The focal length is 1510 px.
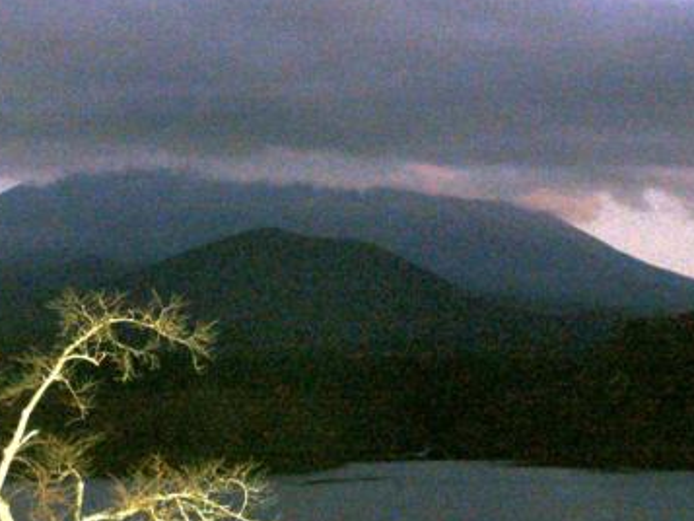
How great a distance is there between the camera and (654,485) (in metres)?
70.1

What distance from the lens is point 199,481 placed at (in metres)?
10.9

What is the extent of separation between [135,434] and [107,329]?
61.8 meters

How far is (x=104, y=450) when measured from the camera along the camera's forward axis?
2806 inches

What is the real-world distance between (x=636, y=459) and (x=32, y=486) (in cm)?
6734

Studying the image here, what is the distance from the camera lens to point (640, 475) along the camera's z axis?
75.0 metres

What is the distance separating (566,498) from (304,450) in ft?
55.5

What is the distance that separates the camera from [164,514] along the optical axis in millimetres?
10249

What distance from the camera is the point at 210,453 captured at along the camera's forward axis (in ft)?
231

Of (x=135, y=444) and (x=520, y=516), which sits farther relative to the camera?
(x=135, y=444)

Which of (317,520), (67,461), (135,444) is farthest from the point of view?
(135,444)

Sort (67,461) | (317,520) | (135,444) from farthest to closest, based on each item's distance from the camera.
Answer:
1. (135,444)
2. (317,520)
3. (67,461)

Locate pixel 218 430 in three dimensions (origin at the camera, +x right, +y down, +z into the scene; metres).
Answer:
(-6.30, 8.36, 73.73)

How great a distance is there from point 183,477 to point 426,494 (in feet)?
178

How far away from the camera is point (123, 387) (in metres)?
73.1

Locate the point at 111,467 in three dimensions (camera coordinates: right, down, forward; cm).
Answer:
(-1116, 982, 7099)

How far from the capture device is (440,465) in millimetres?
76396

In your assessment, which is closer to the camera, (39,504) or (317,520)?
(39,504)

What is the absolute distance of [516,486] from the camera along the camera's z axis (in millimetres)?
68895

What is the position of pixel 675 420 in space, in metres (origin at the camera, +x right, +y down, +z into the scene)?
(17.21, 8.41, 79.14)

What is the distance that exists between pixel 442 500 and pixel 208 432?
14706mm

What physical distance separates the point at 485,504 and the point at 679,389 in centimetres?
2150
